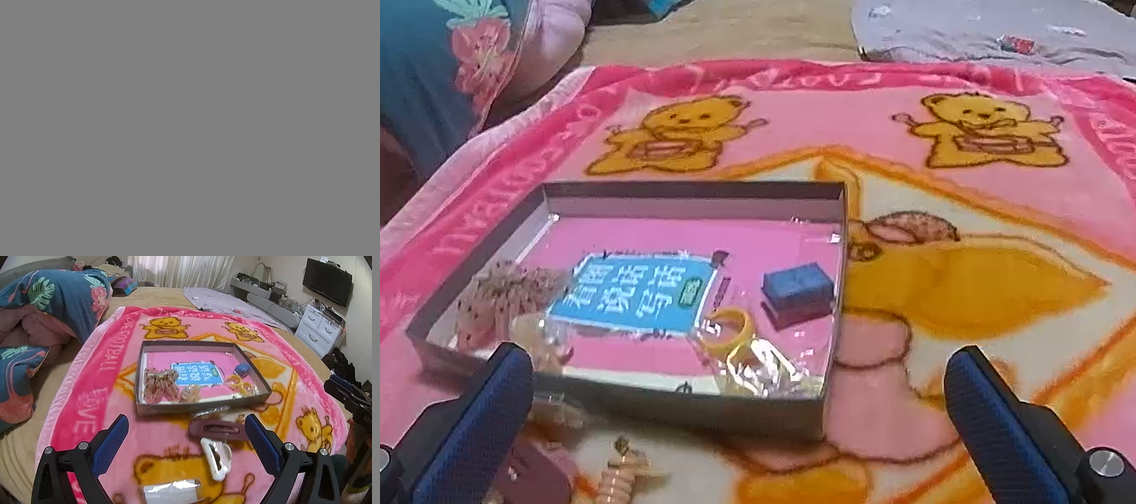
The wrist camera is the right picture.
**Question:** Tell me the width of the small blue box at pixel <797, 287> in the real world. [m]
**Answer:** Just about 0.048 m.

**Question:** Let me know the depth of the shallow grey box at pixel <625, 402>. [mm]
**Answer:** 282 mm.

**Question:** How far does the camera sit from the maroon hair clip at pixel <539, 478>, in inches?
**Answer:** Close to 8.9 in.

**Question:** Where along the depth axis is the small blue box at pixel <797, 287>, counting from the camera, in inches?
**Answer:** Maybe 13.6 in.

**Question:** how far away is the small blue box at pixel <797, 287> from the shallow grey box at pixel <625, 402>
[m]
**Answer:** The distance is about 0.136 m.

